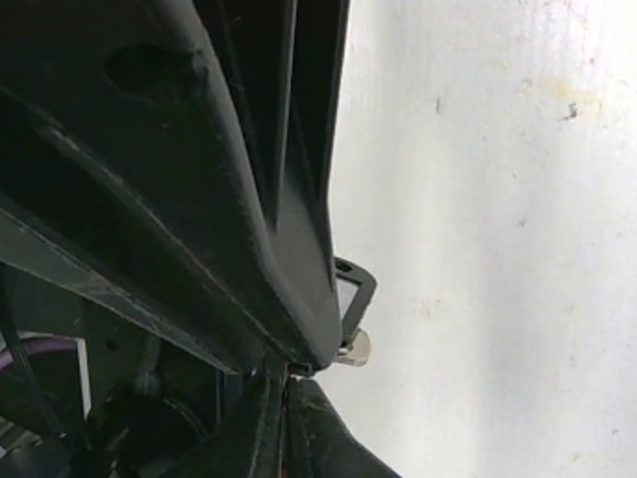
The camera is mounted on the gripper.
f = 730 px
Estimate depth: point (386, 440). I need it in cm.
34 centimeters
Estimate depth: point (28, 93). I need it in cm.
6 centimeters
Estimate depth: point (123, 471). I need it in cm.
28 centimeters
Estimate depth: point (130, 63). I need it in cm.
6 centimeters
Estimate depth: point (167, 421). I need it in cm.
33 centimeters
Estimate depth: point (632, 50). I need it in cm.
27 centimeters
